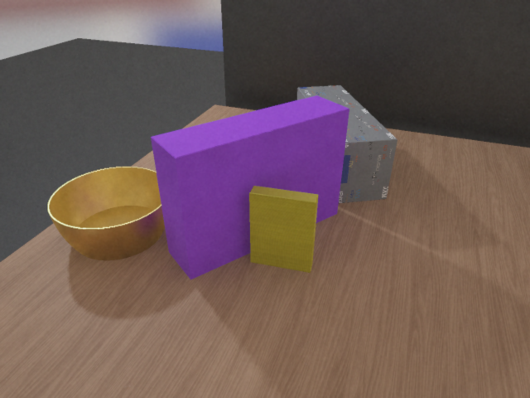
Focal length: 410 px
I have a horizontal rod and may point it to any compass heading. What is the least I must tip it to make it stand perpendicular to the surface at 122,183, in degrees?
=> approx. 12°
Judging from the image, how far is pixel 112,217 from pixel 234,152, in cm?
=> approx. 24.3 cm
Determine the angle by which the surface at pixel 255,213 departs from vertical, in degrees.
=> approx. 0°
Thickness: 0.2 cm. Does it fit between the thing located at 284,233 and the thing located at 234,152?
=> yes
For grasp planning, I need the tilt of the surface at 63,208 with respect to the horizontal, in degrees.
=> approx. 77°
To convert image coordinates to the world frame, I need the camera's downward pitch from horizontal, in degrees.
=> approx. 33°
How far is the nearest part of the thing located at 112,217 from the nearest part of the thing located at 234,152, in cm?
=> approx. 1.2 cm
